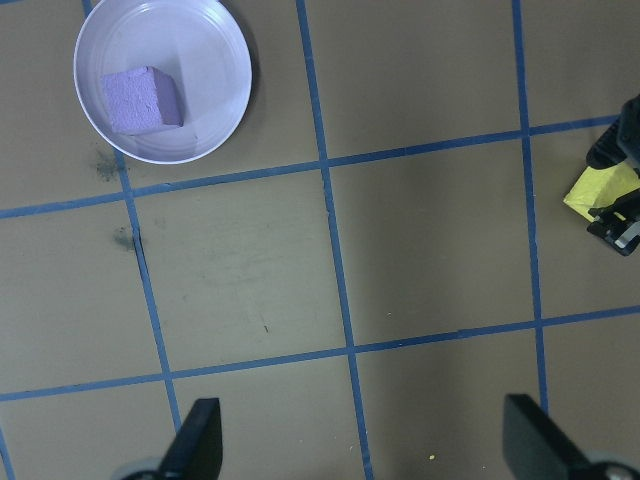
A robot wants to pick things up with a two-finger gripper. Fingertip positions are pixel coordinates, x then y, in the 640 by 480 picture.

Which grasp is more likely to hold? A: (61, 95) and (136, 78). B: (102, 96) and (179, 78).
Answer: B

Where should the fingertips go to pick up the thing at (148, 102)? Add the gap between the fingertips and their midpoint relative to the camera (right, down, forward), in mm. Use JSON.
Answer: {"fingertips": [[108, 119], [183, 103]], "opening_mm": 87, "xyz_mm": [-198, -139, 510]}

